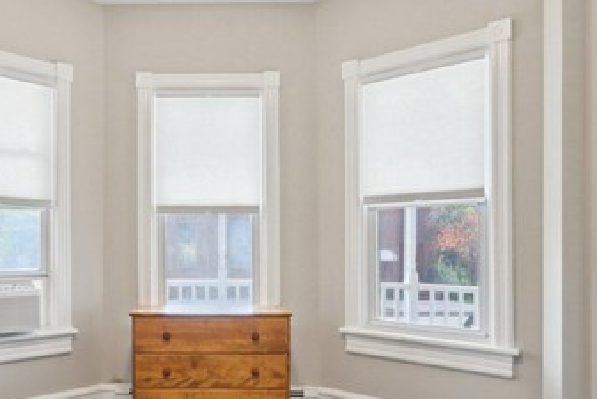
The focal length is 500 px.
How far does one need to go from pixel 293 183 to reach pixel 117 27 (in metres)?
1.55

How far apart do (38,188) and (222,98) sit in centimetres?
131

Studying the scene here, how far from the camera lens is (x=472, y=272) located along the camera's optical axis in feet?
9.81

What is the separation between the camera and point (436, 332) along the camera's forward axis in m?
3.01

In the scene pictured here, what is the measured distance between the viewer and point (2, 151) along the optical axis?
8.81 feet

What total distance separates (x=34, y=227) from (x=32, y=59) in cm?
102

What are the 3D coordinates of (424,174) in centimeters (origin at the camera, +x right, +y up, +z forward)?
(69, 13, 309)

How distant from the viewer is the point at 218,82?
3259 mm

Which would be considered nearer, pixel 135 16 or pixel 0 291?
pixel 0 291

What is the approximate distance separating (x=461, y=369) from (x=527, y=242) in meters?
0.76

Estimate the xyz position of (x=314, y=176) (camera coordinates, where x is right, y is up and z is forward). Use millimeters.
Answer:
(78, 144, 3368)

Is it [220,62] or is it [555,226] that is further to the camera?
[220,62]

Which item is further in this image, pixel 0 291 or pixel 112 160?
pixel 112 160

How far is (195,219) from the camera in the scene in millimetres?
3239

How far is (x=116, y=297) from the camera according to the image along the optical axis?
3097 millimetres

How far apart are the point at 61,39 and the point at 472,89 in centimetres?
244

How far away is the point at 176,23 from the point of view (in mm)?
3270

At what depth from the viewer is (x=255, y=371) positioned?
2803 mm

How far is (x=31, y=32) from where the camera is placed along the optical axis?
285 cm

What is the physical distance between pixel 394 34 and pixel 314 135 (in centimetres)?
74

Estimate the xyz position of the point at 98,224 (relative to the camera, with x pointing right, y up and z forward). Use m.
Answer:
(-1.32, -0.16, 3.09)
